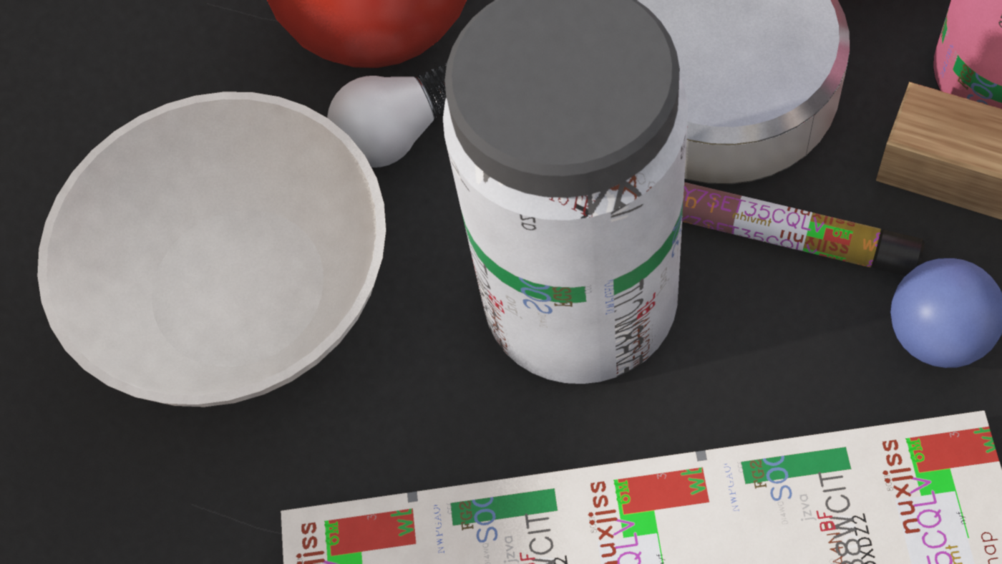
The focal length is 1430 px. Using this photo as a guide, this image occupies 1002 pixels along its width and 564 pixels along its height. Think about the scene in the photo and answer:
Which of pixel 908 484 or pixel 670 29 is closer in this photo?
pixel 908 484

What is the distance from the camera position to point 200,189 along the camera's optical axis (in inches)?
20.03

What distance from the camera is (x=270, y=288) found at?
49.7 cm

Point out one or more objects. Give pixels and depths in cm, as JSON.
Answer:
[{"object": "bulb", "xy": [388, 112], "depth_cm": 49.4}, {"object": "ball", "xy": [947, 313], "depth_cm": 44.0}]

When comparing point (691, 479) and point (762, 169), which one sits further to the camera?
point (762, 169)

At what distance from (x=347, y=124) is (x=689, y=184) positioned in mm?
120

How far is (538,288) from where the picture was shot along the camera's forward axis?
409 millimetres

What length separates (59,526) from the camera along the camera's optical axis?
0.469 m

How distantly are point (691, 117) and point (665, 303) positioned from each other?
6.9cm

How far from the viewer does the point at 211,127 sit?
499 millimetres

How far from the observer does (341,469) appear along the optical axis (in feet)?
1.540

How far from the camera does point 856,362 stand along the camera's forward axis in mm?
470

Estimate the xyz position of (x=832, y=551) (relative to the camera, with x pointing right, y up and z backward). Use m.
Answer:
(0.100, -0.081, -0.432)

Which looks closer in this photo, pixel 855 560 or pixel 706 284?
pixel 855 560

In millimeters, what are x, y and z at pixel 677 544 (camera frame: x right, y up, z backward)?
(54, -80, -437)

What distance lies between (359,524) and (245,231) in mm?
120

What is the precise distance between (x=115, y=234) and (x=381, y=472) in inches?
4.99

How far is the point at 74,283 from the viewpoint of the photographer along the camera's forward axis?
479 mm
